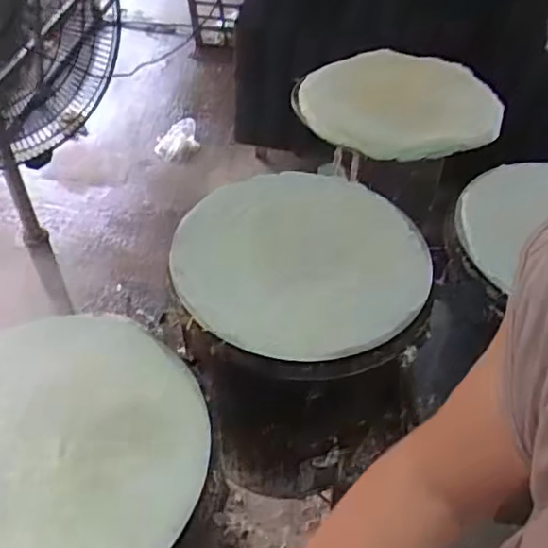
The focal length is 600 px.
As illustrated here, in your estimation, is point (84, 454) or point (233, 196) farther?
point (233, 196)

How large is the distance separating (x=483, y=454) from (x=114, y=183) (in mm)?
2326

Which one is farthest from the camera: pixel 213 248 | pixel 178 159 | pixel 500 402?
pixel 178 159

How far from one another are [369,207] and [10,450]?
638 millimetres

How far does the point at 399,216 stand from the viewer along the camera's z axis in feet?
3.291

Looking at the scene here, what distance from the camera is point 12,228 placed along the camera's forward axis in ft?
6.807

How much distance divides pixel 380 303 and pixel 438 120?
20.58 inches

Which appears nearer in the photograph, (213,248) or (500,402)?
(500,402)

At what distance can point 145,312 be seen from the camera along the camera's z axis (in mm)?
1945

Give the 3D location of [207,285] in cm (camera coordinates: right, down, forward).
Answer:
(-9.6, 1.7, 86.1)

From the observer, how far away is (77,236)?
2166mm

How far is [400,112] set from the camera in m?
1.217

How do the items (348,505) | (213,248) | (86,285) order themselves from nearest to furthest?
(348,505) < (213,248) < (86,285)

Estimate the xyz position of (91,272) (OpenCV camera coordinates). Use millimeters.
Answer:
(-622, -5, 2043)

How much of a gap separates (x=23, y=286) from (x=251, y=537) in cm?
113.3

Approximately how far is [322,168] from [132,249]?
948 millimetres

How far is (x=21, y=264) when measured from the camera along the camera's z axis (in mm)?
2043

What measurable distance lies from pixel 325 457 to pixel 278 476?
107 mm

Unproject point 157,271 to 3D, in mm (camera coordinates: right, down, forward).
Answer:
(-411, -9, 2115)

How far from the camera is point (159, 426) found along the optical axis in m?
0.735

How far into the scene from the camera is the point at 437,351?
1143 millimetres

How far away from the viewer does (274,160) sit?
2575 millimetres
